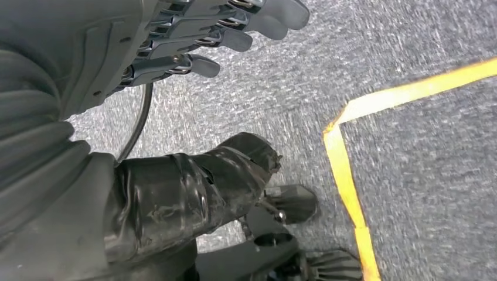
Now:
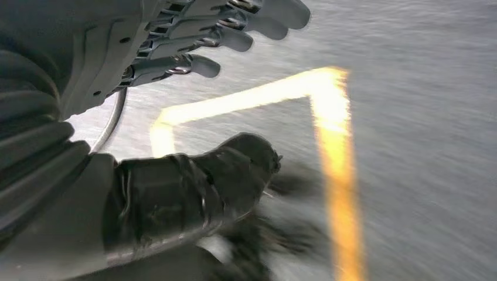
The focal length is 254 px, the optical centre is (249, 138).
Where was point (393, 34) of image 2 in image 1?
[443, 16]
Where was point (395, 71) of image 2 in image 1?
[451, 54]
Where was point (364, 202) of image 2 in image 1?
[435, 206]
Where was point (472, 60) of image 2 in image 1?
out of view
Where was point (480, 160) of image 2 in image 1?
out of view
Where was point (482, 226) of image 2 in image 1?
out of view
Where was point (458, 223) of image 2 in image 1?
out of view
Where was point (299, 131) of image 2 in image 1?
[344, 134]
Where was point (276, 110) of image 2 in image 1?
[312, 114]
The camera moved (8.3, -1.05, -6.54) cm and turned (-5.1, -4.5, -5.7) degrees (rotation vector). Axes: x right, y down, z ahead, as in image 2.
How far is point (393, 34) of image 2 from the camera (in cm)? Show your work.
Match in image 1: (443, 16)
Lens distortion: small
Corrected for the turn = (443, 16) rotated by (5.1, 4.5, 5.7) degrees = (501, 1)
Parallax in x = 501 - 393 = 108 px
Pixels from centre = 501 - 249 = 252 px
Depth = (focal length × move right - pixels from centre × move ahead) / parallax = (254 × 8.3 - 252 × (-6.54)) / 108 = (2108.2 - (-1648.08)) / 108 = 3756.28 / 108 = 34.8 cm
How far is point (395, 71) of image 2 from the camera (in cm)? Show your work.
Match in image 1: (451, 54)
Lens distortion: small
Corrected for the turn = (451, 54) rotated by (5.1, 4.5, 5.7) degrees = (503, 45)
Parallax in x = 503 - 395 = 108 px
Pixels from centre = 503 - 249 = 254 px
Depth = (focal length × move right - pixels from centre × move ahead) / parallax = (254 × 8.3 - 254 × (-6.54)) / 108 = (2108.2 - (-1661.16)) / 108 = 3769.36 / 108 = 34.9 cm
